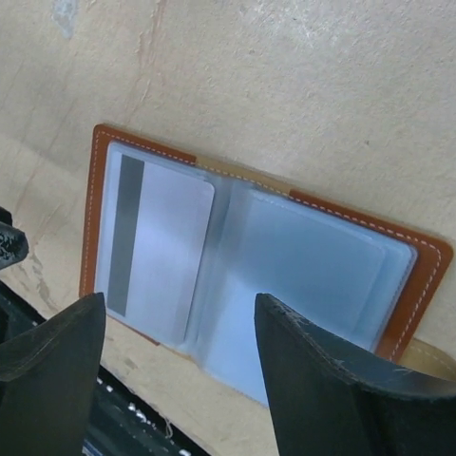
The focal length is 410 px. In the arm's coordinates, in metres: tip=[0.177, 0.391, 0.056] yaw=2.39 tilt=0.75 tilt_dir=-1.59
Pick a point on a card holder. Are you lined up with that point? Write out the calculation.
Card holder: at (204, 235)
Where the gripper would land, going straight down: (224, 274)
Offset right in the image ≈ -0.009 m
Offset up in the image ≈ 0.016 m
Image right, in the arm's axes = (cos(yaw), sin(yaw)) = (cos(2.39), sin(2.39)) = (-0.731, 0.683)
Image up, in the arm's axes = (-sin(yaw), cos(yaw)) = (-0.683, -0.731)
Move = offset right · image right + offset up · image up = -0.009 · (-0.731, 0.683) + 0.016 · (-0.683, -0.731) = (-0.004, -0.018) m
Target = tip + move = (0.177, 0.391) + (-0.004, -0.018) = (0.173, 0.373) m
Distance to move = √((-0.004)² + (-0.018)²) = 0.018 m
Lined up (within 0.02 m)? 0.018 < 0.02, so yes
